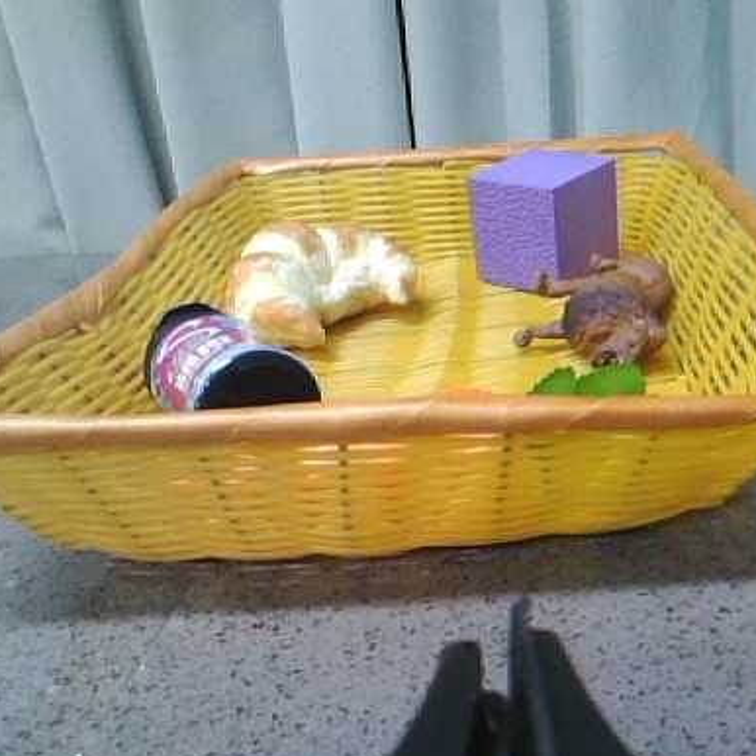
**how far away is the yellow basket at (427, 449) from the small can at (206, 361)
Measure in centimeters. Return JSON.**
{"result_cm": 12.4}

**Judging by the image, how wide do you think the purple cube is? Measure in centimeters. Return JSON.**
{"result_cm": 8.1}

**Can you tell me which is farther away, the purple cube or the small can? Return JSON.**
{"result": "purple cube"}

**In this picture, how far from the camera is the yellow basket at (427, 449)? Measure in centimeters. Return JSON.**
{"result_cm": 26.0}

